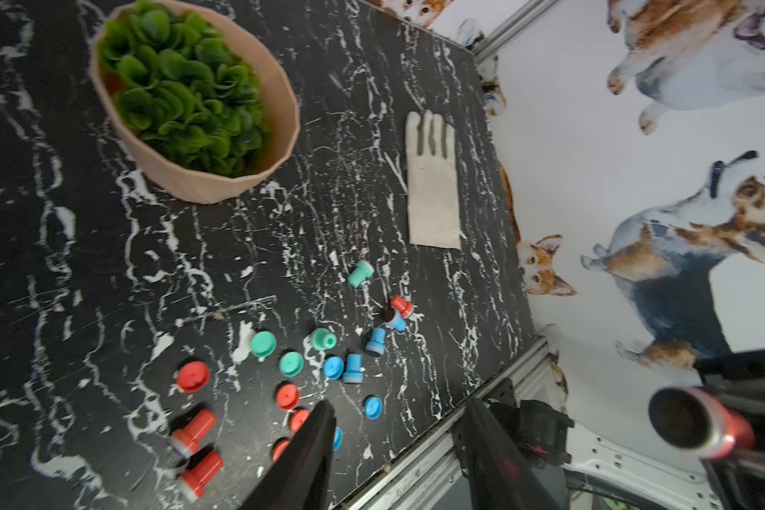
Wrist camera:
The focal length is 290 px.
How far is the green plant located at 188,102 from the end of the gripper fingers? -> 0.244 meters
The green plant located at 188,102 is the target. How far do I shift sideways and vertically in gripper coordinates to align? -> 0.154 meters left, then 0.084 meters up
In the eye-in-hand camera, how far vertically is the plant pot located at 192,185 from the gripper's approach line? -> 0.028 meters up
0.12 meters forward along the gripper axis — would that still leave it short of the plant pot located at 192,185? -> Yes
